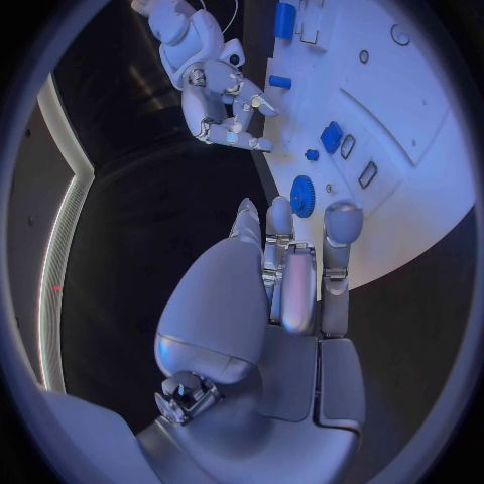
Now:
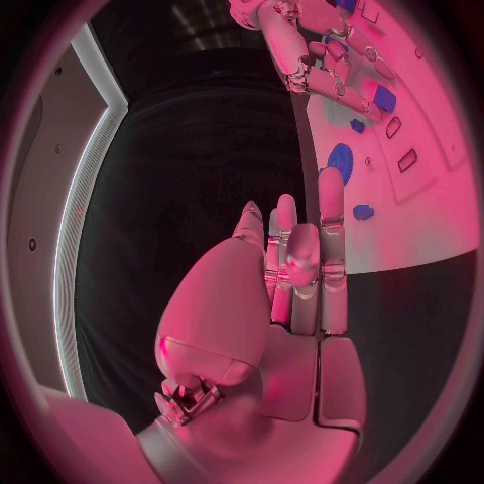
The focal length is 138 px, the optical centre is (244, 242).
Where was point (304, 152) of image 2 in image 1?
[266, 191]
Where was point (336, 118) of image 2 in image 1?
[291, 152]
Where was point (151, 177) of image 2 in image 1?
[123, 245]
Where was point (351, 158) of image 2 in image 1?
[312, 188]
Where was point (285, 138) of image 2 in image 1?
[248, 179]
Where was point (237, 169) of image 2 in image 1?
[206, 222]
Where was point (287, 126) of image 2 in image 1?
[248, 167]
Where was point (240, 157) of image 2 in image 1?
[207, 209]
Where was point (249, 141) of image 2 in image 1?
[214, 191]
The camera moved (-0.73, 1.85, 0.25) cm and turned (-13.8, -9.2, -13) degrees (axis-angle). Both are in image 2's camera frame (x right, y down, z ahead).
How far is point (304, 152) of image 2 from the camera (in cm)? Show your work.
In image 1: (266, 191)
Lens distortion: too large to triangulate
Depth ≈ 35.0 cm
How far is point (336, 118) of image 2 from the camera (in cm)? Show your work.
In image 1: (291, 152)
Lens distortion: too large to triangulate
Depth ≈ 18.1 cm
